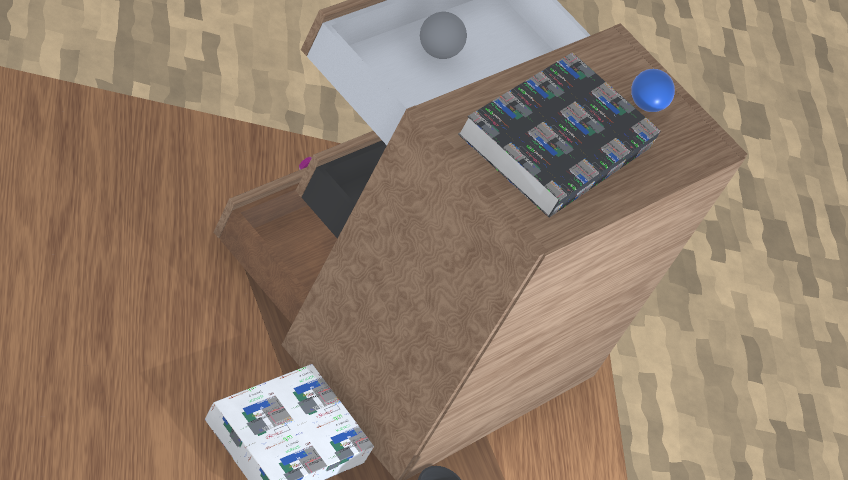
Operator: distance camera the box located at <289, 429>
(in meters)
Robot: 3.0
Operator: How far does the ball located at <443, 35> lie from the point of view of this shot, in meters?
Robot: 3.0
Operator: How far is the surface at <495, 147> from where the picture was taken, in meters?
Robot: 2.8
